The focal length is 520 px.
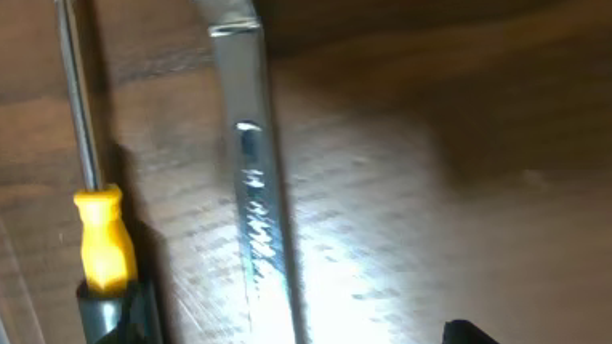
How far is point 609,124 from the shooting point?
111 mm

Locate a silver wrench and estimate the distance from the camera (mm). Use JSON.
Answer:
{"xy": [250, 192], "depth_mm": 120}

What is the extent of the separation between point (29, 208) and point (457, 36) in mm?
110

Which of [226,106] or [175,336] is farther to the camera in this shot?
[175,336]

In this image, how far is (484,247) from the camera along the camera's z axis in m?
0.123

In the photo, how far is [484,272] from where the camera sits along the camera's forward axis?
0.410 feet

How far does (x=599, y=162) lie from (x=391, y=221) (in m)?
0.047

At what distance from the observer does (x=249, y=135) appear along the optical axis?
0.381 ft

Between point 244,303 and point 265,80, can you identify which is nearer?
point 265,80

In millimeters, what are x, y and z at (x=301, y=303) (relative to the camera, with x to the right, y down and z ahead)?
(-1, 33, 131)

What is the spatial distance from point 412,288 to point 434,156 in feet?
0.112

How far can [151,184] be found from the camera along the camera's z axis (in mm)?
125

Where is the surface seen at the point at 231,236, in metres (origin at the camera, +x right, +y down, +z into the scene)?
(-0.018, 0.016, 0.127)

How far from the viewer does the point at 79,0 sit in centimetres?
11.2

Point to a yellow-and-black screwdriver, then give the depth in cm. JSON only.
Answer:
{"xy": [98, 234], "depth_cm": 11.7}

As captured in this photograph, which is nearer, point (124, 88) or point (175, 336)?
point (124, 88)

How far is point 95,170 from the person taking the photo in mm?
118

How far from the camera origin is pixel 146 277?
0.428 ft

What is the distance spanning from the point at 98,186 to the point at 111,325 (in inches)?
1.28
